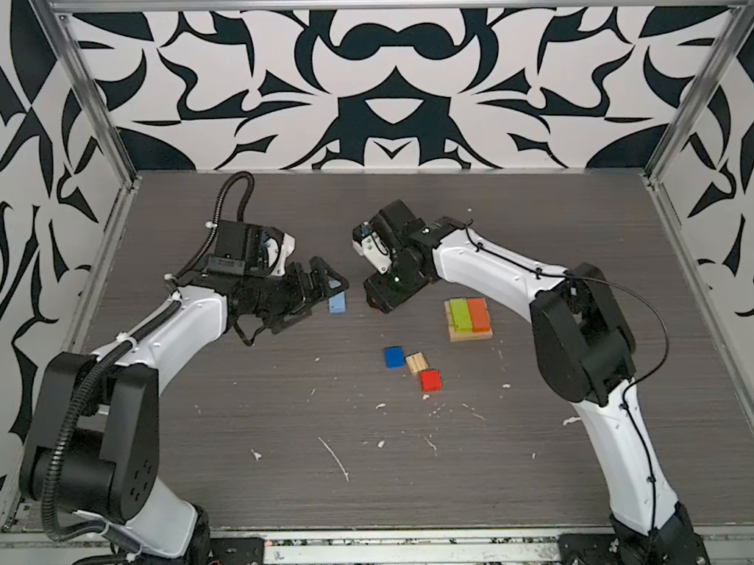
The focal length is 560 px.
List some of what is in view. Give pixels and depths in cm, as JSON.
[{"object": "lime green wood block", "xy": [459, 307], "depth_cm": 99.2}, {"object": "dark blue wood cube", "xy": [395, 357], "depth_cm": 94.3}, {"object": "small natural wood cube", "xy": [417, 362], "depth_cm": 93.5}]
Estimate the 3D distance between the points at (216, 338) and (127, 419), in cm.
19.6
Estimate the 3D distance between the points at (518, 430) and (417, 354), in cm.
19.6
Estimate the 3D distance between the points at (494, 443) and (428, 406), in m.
0.115
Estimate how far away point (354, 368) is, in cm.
94.7
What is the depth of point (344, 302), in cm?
101.4
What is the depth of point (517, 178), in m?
1.248
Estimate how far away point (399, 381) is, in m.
0.931
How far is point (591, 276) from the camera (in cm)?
60.3
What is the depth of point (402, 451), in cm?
86.0
